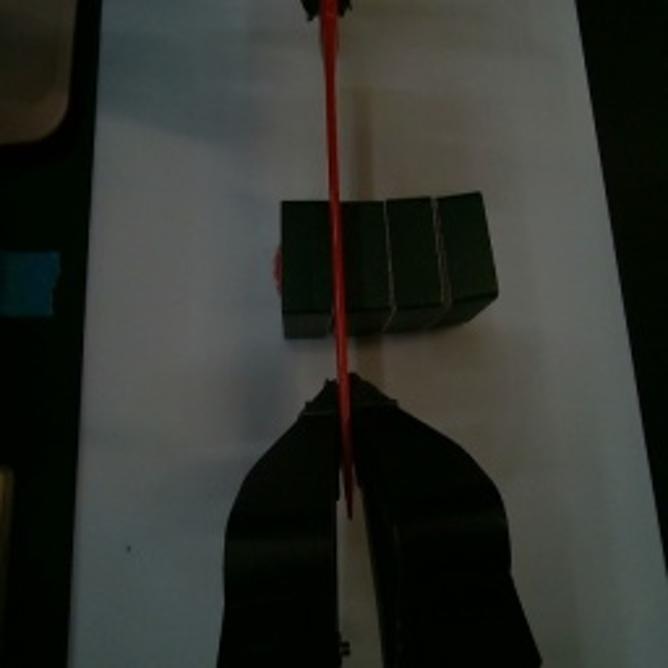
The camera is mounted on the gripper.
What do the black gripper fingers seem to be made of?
Black plastic or rubber

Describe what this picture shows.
In dim light, black gripper jaws hold a thin red strip above a white surface, with a row of dark green blocks beneath it.

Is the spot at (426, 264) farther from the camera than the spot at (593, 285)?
no

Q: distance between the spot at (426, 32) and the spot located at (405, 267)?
4.7 in

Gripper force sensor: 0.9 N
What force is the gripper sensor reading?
The gripper force sensor reads 0.9 N.

